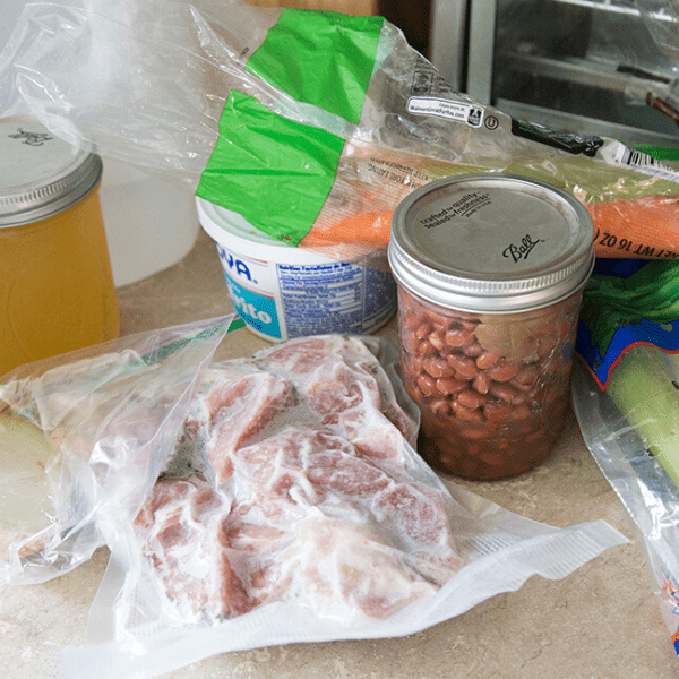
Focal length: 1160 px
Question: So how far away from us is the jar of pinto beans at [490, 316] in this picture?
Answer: About 48.7cm.

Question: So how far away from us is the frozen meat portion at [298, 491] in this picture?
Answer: About 49.6cm.

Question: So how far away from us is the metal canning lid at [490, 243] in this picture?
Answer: About 50.2cm.

